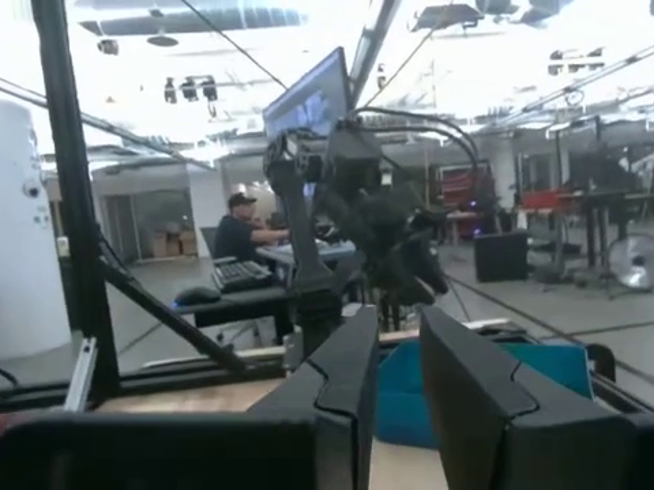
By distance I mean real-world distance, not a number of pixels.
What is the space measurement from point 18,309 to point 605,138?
17.706ft

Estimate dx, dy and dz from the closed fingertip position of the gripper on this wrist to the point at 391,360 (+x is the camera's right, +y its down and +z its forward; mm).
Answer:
(74, 144, 511)

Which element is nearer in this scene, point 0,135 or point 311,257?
point 311,257

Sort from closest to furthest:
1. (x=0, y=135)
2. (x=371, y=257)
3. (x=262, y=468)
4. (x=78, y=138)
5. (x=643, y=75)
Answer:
(x=262, y=468), (x=371, y=257), (x=78, y=138), (x=0, y=135), (x=643, y=75)

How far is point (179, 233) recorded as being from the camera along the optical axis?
426.7 centimetres

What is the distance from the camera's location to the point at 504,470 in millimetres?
59

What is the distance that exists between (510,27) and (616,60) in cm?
110.9

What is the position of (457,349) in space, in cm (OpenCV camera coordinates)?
(2.4, 1.9, 8.0)

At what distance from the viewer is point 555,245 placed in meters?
4.343

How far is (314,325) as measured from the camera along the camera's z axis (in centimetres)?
76.2

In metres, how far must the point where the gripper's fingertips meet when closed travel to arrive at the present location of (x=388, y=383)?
0.526

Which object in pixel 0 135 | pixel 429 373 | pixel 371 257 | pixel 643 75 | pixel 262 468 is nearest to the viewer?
pixel 262 468

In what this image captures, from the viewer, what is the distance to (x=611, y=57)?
4119mm

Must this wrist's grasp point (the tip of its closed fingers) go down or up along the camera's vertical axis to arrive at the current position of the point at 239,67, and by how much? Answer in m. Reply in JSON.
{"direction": "up", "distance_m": 1.642}

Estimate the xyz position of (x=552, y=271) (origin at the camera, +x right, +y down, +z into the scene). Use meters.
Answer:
(2.282, 0.270, 4.312)

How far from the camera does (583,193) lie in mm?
4266

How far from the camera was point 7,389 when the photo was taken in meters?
0.803

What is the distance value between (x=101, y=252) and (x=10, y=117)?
11.613 feet

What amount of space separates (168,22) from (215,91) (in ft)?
2.369

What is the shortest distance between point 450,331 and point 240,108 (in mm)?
4422

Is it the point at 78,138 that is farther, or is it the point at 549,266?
the point at 549,266

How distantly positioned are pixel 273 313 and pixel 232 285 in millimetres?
144

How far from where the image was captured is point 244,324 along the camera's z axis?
122.4cm

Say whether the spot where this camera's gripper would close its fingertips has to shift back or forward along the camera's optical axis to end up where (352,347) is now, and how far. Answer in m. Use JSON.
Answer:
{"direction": "back", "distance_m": 0.027}

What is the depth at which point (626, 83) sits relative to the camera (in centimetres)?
412.1

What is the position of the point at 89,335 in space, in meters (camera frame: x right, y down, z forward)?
(-0.393, 0.151, 0.758)

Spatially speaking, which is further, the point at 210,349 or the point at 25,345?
the point at 25,345
